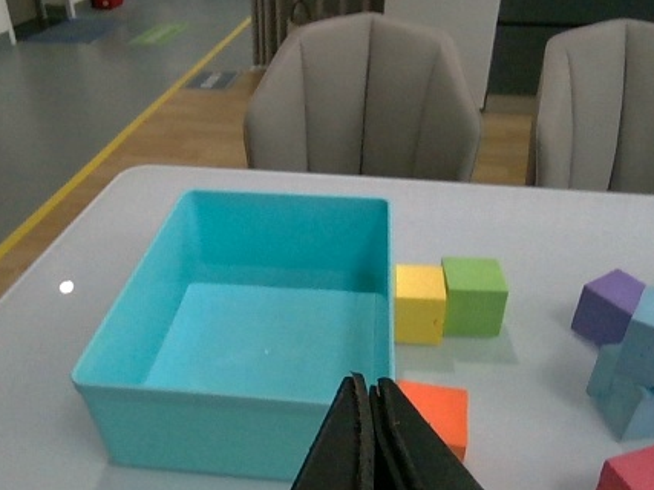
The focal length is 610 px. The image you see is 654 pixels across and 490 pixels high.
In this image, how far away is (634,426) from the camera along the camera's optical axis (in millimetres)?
512

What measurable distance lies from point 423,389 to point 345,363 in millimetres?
125

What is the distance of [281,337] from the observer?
0.627m

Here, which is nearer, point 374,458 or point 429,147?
point 374,458

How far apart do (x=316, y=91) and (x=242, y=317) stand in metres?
0.535

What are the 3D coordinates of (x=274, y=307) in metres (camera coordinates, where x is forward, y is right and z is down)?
(0.670, -0.057, 0.069)

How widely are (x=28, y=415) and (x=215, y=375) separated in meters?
0.171

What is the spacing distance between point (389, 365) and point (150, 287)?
259 mm

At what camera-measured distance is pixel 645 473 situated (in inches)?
16.47

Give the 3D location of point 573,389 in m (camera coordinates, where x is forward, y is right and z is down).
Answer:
(0.575, 0.232, 0.136)

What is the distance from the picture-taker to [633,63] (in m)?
1.055

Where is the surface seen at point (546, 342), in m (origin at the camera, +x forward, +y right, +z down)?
(0.632, 0.225, 0.100)

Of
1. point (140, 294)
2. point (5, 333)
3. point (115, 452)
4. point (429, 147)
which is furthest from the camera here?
point (429, 147)

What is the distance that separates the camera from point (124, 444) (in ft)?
1.524

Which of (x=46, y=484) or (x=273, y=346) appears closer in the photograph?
(x=46, y=484)

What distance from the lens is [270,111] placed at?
3.408 feet

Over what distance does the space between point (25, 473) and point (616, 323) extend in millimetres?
550

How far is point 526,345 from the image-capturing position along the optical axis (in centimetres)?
62.9

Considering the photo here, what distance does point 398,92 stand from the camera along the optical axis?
1049 millimetres

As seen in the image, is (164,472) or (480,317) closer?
(164,472)

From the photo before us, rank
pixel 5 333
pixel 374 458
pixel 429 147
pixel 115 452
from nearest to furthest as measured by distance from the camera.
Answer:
pixel 374 458 → pixel 115 452 → pixel 5 333 → pixel 429 147

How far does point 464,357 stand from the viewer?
2.004 ft

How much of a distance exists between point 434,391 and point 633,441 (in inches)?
7.49
